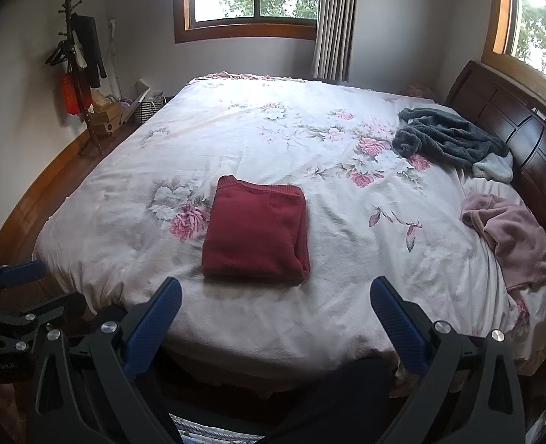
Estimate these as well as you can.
Check: the point at (282, 202) nearer than 24 cm to camera?
A) Yes
B) No
B
Kindly provide the distance between the point at (115, 91) and the point at (304, 186).
A) 283 cm
B) 1144 cm
C) 718 cm
D) 451 cm
A
Is it the point at (192, 305) or the point at (261, 25) that's closer to the camera?
A) the point at (192, 305)
B) the point at (261, 25)
A
Camera-to-point at (115, 91) range?
A) 199 cm
B) 365 cm
C) 672 cm
D) 108 cm
A
Depth to the point at (331, 52), please.
A) 91 cm
B) 55 cm
C) 152 cm
C
does the point at (304, 186) exceed 40 cm in distance from the camera
A) Yes
B) No
A
Say the depth of the point at (230, 334).
A) 83 cm
B) 165 cm
C) 41 cm
D) 330 cm
C
Find the distance between the point at (331, 52) and the point at (282, 202).
A) 173 cm
B) 264 cm
A
